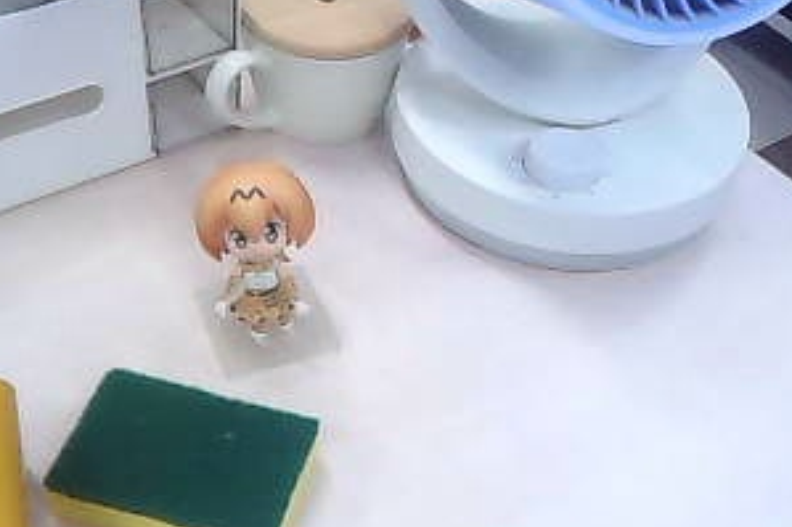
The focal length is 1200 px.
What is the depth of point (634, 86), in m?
0.678
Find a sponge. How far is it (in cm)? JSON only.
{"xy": [189, 472], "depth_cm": 52.0}
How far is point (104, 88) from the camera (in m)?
0.660
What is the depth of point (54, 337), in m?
0.609
